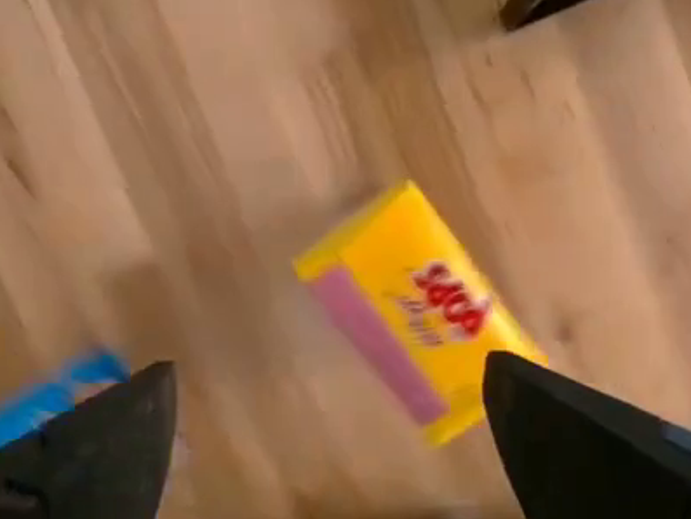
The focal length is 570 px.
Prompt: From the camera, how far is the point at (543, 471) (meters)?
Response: About 0.088 m

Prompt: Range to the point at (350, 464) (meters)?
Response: About 0.298 m

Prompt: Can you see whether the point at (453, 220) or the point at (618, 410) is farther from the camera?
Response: The point at (453, 220)

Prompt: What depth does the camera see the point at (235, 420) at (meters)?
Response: About 0.295 m

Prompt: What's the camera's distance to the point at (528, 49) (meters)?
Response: About 0.275 m

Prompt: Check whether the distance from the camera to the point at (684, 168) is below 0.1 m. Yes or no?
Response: No

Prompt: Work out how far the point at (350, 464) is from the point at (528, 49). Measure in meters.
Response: About 0.222 m

